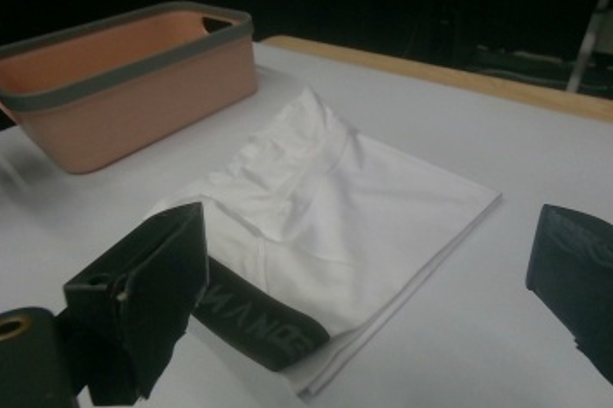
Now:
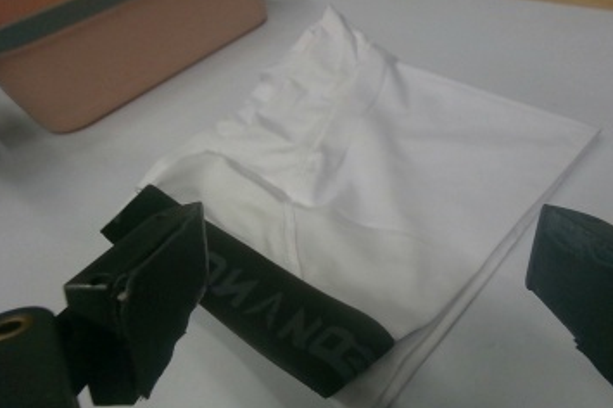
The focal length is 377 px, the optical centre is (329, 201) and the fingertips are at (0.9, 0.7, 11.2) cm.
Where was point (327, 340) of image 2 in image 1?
[281, 332]
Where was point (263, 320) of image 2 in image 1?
[235, 321]
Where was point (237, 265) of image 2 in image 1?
[218, 281]
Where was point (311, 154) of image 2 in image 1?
[283, 202]
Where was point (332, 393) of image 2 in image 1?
[280, 369]
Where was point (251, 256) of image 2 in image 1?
[229, 275]
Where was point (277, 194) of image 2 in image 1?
[253, 231]
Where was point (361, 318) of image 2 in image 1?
[307, 320]
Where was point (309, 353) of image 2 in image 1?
[267, 341]
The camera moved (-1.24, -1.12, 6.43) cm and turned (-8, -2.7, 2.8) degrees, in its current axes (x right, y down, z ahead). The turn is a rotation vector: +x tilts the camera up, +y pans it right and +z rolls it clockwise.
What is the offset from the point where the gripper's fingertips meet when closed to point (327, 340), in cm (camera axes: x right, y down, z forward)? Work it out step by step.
In image 1: (281, 332)
Lens distortion: small
Without the rotation = (281, 332) rotated by (8, 2.7, -2.8) degrees = (305, 277)
Shift in y = 277 - 340 = -63 px
Pixels from centre = 277 - 201 = 76 px
Depth = (focal length * move down - pixels from centre * move ahead) / shift = (377 * (-1.12) - 76 * 6.43) / (-63) = (-422.24 - 488.68) / (-63) = -910.92 / (-63) = 14.5 cm
Right of the camera = (x - centre x) * depth / focal length = (327 - 329) * 14.5 / 377 = -0.1 cm
Down from the camera = (y - centre y) * depth / focal length = (340 - 201) * 14.5 / 377 = 5.3 cm
From the fingertips = (right, down, depth) - fingertips = (-0.1, 5.3, 14.5) - (0.9, 0.7, 11.2) = (-1.0, 4.6, 3.3) cm
Between the fingers? no
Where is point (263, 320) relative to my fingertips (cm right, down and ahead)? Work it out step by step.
In image 1: (235, 321)
Lens distortion: small
Without the rotation = (235, 321) rotated by (8, 2.7, -2.8) degrees = (261, 268)
Shift in y = 268 - 320 = -52 px
Pixels from centre = 268 - 201 = 67 px
Depth = (focal length * move down - pixels from centre * move ahead) / shift = (377 * (-1.12) - 67 * 6.43) / (-52) = (-422.24 - 430.81) / (-52) = -853.05 / (-52) = 16.4 cm
Right of the camera = (x - centre x) * depth / focal length = (263 - 329) * 16.4 / 377 = -2.9 cm
Down from the camera = (y - centre y) * depth / focal length = (320 - 201) * 16.4 / 377 = 5.2 cm
From the fingertips = (right, down, depth) - fingertips = (-2.9, 5.2, 16.4) - (0.9, 0.7, 11.2) = (-3.8, 4.5, 5.2) cm
Between the fingers? no
